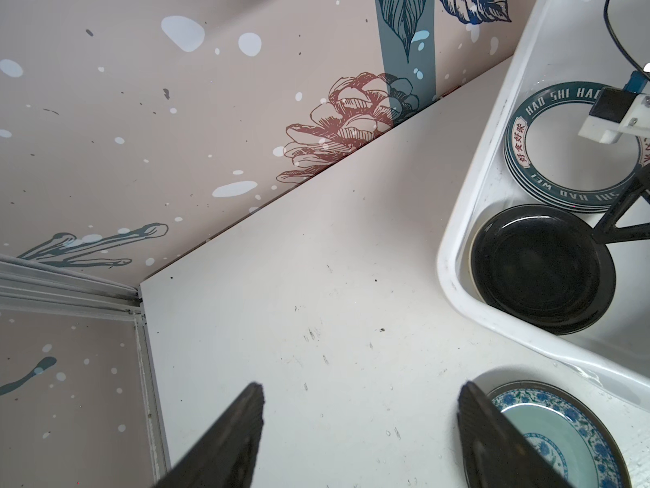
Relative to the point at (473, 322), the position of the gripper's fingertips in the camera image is lower.
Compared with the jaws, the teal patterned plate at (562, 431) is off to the right.
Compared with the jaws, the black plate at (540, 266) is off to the right.
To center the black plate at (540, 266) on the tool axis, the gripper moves 9.0 inches right and 3.7 inches down.
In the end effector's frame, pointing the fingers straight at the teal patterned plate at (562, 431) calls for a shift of 8.7 inches right and 8.6 inches down.
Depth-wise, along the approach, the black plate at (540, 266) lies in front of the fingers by 8.8 inches.
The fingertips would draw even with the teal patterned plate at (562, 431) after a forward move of 4.4 inches.
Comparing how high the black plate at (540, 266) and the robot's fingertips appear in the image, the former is higher.
